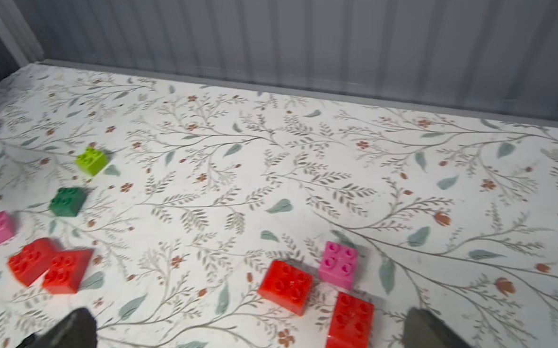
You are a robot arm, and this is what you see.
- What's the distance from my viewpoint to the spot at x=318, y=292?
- Roughly 32.7cm.
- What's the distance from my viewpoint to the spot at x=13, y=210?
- Estimated at 41.8cm.
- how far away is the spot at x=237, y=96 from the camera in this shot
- I'd estimate 54.7cm.
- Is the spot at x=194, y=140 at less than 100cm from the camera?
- yes
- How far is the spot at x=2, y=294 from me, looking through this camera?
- I'd estimate 34.4cm.
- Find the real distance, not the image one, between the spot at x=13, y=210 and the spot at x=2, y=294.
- Best guess: 12.4cm.
